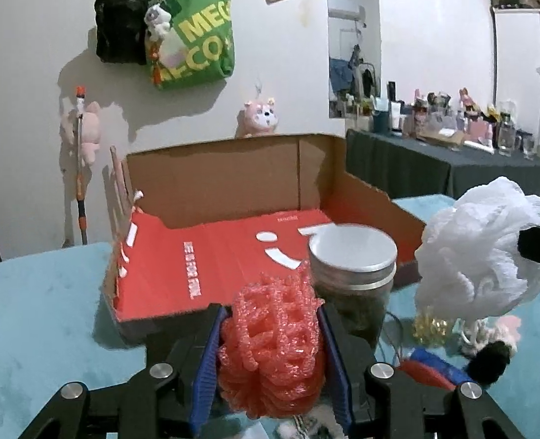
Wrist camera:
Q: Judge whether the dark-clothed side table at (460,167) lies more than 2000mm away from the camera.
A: no
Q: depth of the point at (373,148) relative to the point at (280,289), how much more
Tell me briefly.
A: Approximately 1087mm.
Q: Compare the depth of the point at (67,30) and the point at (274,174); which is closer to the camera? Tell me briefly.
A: Closer: the point at (274,174)
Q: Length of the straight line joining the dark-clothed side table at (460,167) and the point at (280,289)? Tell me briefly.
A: My estimate is 943mm.
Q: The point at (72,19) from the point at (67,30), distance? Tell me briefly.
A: Somewhere around 54mm.
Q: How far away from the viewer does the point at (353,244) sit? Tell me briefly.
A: 186mm or so.
